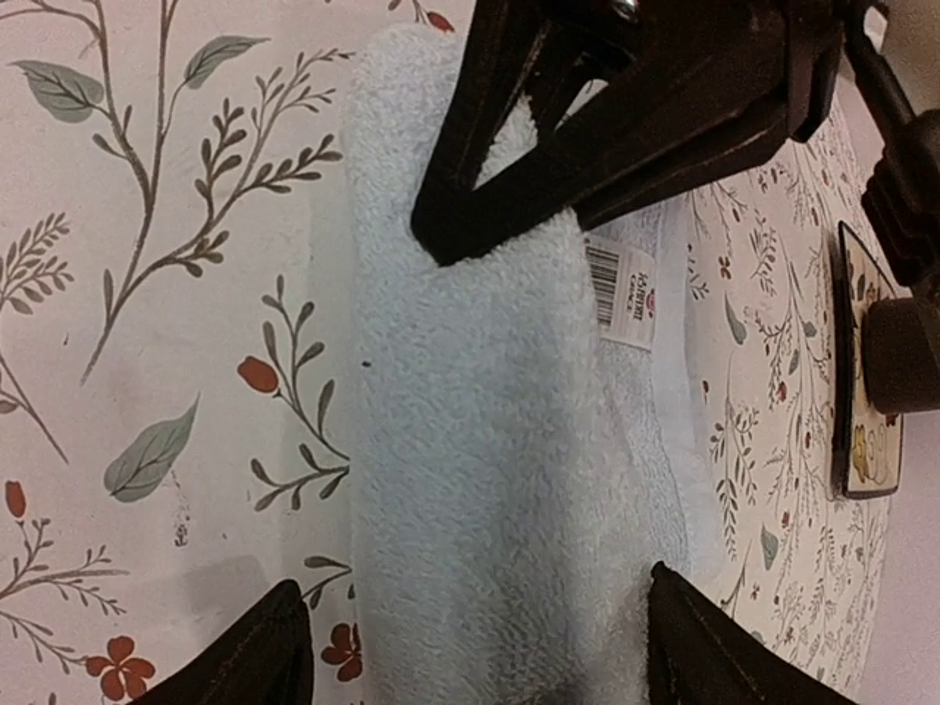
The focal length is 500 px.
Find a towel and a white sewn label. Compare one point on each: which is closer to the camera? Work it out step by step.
Towel: at (507, 535), depth ≈ 8.9 cm
White sewn label: at (622, 268), depth ≈ 15.1 cm
Comparison: 8.9 < 15.1
Closer: towel
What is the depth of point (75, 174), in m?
0.09
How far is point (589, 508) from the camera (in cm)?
8.5
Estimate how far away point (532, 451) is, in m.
0.09
